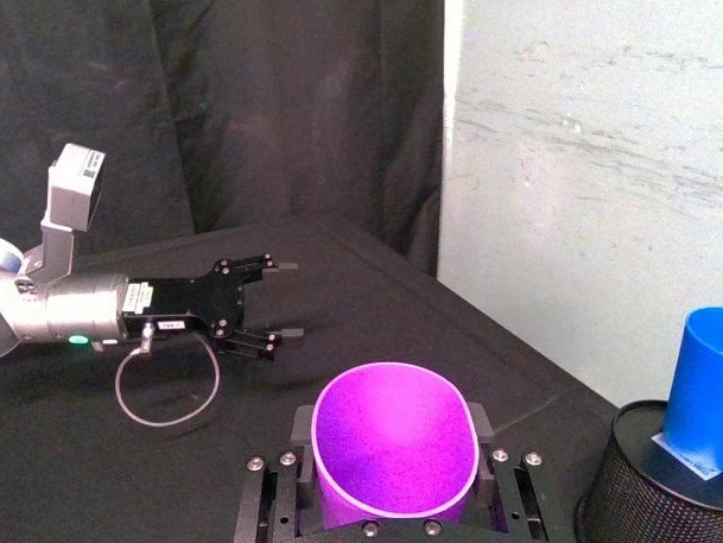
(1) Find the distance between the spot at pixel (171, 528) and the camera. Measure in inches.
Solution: 13.4
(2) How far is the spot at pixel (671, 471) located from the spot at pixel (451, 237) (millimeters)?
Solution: 843
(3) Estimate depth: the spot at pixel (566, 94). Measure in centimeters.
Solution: 73.0
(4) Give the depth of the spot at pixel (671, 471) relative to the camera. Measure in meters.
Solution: 0.273
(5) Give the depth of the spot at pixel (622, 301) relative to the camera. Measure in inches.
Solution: 28.3
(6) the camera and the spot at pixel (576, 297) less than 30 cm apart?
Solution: nope
